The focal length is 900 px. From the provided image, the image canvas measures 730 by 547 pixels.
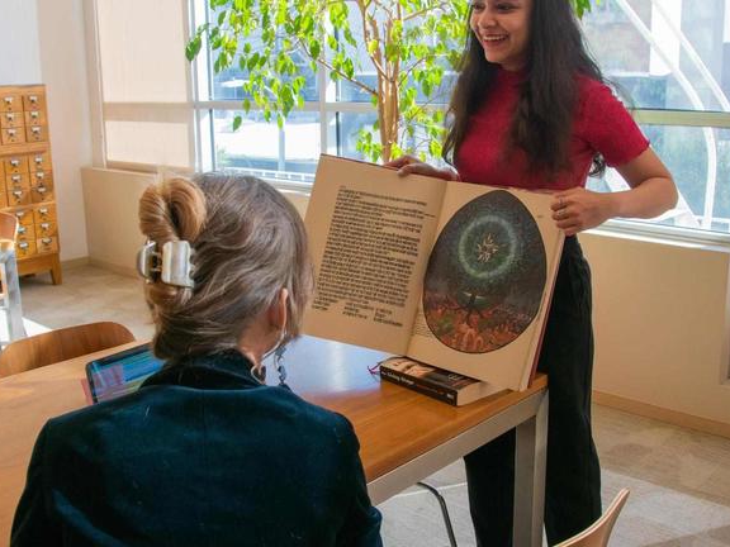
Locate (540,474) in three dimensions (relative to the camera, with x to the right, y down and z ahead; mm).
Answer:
(336, 384, 1713)

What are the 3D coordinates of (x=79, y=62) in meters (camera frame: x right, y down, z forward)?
(-1.98, -1.46, 6.25)

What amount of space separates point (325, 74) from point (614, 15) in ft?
5.78

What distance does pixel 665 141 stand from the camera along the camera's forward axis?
351 cm

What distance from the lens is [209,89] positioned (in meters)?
5.61

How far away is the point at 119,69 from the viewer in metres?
6.11

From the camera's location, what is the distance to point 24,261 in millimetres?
5755

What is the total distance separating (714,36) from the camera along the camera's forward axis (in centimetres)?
331

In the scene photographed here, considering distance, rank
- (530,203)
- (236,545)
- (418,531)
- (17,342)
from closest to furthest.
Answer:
(236,545) < (530,203) < (17,342) < (418,531)

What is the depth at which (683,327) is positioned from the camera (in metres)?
3.40

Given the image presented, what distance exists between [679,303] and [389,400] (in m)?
2.19

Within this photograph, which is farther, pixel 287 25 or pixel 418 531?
pixel 287 25

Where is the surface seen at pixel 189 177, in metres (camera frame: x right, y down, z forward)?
(-0.21, -0.11, 1.06)

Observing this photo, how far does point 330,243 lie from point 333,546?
29.5 inches

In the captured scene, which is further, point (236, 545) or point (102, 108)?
point (102, 108)

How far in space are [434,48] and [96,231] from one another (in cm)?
373

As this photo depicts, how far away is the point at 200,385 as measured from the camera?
101 cm

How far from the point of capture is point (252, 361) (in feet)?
3.55

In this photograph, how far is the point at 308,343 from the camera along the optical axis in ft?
6.06

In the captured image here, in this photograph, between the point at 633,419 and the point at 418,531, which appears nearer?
the point at 418,531

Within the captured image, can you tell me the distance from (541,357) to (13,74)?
5.13 m

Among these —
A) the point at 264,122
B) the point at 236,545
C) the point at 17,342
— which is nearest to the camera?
the point at 236,545

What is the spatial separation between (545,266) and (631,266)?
6.87ft
